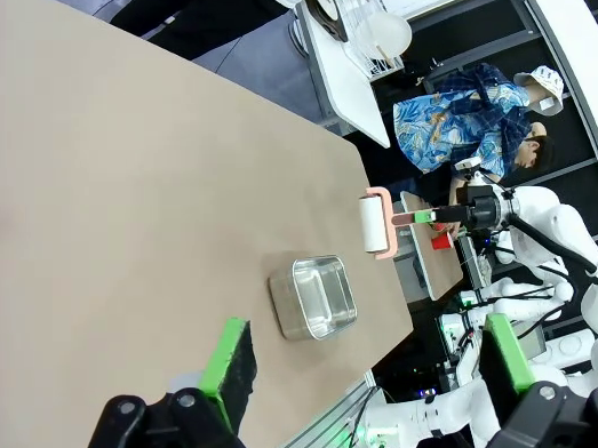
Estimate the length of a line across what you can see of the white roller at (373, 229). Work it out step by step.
Physical size ≈ 10.3 cm
Edge pixels: (369, 196), (377, 252)
Size in the image = sqrt((377 - 369)^2 + (252 - 196)^2) = 57 px
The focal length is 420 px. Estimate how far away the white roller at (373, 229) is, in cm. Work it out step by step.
Distance from the camera = focal length * physical size / size in the image = 420 * 10.3 / 57 = 75.9 cm
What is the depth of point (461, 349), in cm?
210.5
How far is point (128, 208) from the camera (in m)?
0.413
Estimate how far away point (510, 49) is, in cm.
427.5
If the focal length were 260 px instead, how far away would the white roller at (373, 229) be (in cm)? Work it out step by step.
Distance from the camera = focal length * physical size / size in the image = 260 * 10.3 / 57 = 47.0 cm
